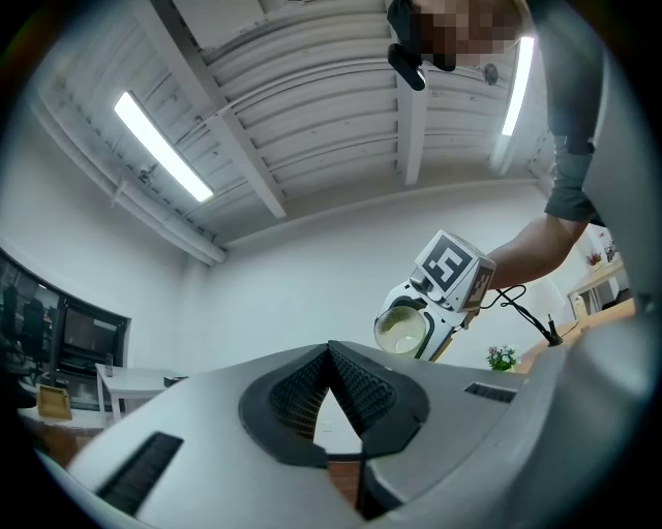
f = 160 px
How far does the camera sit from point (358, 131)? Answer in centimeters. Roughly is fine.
123
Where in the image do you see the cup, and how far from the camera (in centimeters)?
(400, 329), 25 centimeters
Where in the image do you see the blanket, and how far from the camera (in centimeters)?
not in view
